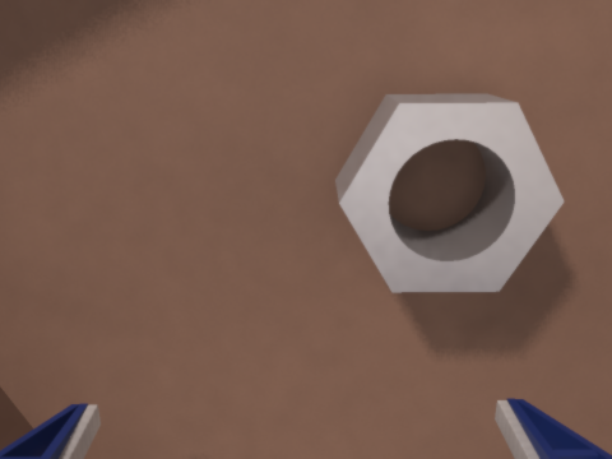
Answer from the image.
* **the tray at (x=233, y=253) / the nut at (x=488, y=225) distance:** 5.9 cm.
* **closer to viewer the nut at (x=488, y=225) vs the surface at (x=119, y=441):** The nut at (x=488, y=225).
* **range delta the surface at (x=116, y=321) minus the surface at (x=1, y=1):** 2.3 cm.
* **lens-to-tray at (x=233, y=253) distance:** 14.0 cm.
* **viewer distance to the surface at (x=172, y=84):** 12.8 cm.
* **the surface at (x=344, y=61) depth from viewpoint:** 12.6 cm.
